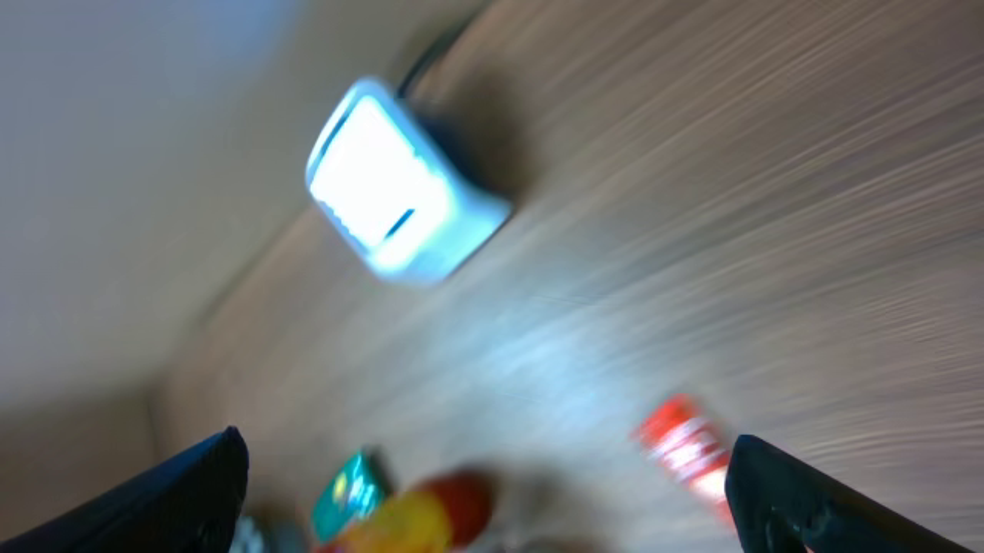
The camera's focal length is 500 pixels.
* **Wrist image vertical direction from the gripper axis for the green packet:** down
